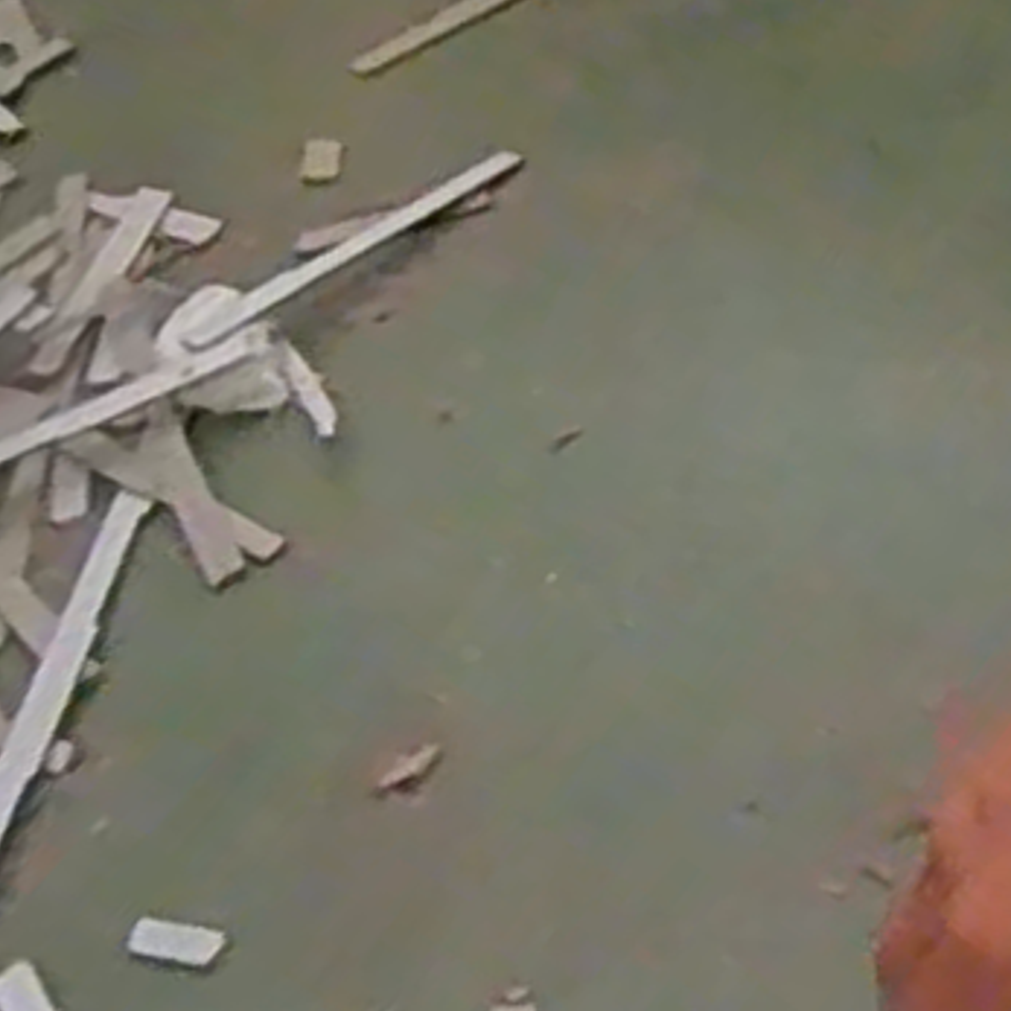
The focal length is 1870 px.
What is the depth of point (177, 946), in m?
0.432
